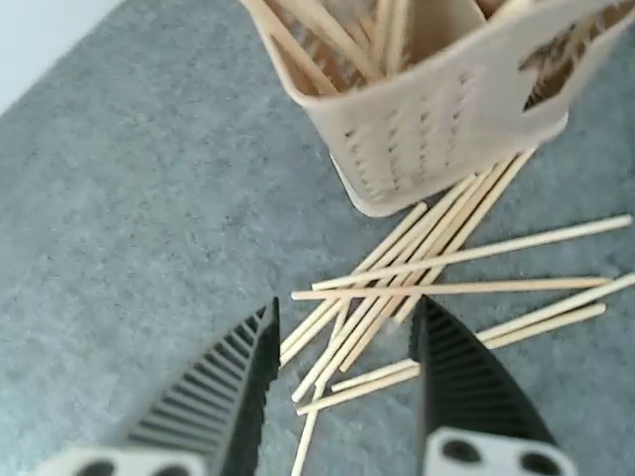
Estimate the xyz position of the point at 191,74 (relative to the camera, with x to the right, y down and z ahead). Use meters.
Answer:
(-0.096, -0.128, 0.350)

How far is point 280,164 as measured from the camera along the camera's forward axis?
32.3 cm

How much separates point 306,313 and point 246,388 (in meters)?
0.21

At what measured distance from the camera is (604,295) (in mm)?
264

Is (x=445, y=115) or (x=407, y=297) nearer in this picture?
(x=445, y=115)

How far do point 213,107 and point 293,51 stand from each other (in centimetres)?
19.2

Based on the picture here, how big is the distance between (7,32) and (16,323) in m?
0.22

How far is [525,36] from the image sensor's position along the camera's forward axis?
0.494 feet

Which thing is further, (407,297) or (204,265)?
(204,265)

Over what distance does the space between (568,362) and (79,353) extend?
1.083 ft

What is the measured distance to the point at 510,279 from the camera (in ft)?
0.91

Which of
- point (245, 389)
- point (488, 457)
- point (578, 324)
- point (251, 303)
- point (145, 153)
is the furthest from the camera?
point (145, 153)

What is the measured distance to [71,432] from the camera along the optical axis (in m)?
0.33

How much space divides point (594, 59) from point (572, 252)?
123mm

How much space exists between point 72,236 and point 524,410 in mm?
352

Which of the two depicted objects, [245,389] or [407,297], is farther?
[407,297]

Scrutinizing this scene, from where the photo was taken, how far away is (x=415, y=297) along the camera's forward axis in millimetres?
284

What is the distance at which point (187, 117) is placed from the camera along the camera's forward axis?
0.34m

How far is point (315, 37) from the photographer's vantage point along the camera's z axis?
0.19m

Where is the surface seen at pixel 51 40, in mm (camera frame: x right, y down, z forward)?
(-216, -162, 365)

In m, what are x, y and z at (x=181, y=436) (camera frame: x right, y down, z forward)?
(-0.024, 0.035, 0.081)

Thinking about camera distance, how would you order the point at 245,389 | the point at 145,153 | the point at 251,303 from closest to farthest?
the point at 245,389 < the point at 251,303 < the point at 145,153

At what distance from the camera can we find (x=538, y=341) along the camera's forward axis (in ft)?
0.88
